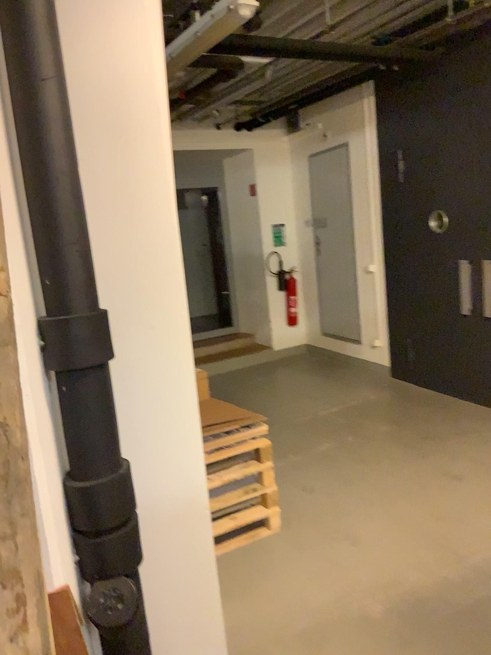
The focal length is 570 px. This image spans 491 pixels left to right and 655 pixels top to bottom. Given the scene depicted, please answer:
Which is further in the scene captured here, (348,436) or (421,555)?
(348,436)

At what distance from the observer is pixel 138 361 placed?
1.95m

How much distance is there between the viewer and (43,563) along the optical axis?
57.7 inches

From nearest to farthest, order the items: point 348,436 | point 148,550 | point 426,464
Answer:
1. point 148,550
2. point 426,464
3. point 348,436

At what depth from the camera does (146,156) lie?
6.00 feet

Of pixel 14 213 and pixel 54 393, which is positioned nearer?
pixel 14 213

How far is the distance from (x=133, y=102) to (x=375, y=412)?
3630 millimetres

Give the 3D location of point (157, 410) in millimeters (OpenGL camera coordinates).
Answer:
(-307, -286, -1991)

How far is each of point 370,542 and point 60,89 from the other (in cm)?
246

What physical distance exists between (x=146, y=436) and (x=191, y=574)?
22.8 inches

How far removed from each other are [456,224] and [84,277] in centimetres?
381

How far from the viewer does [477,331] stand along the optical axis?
4607 mm

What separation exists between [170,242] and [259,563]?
171 centimetres

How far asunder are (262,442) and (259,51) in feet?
8.31

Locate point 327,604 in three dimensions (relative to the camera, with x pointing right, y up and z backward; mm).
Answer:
(348, -1182, -2453)

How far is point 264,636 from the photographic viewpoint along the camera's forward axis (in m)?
2.30

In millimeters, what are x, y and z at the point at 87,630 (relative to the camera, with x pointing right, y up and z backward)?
(-490, -938, -1777)

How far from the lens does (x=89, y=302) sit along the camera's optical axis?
1625mm

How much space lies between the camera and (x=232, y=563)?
282cm

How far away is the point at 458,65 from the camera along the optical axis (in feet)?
14.4

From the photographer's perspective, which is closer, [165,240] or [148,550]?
[165,240]

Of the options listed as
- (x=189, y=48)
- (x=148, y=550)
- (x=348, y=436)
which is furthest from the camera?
(x=348, y=436)

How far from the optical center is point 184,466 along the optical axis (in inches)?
80.6
